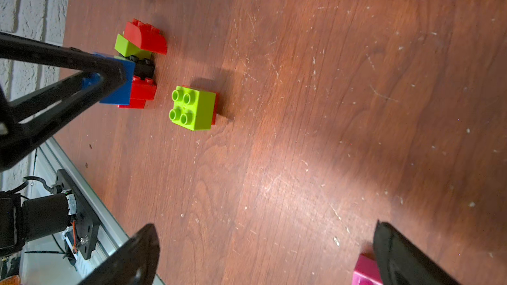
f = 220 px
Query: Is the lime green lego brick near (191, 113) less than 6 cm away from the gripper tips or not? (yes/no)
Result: no
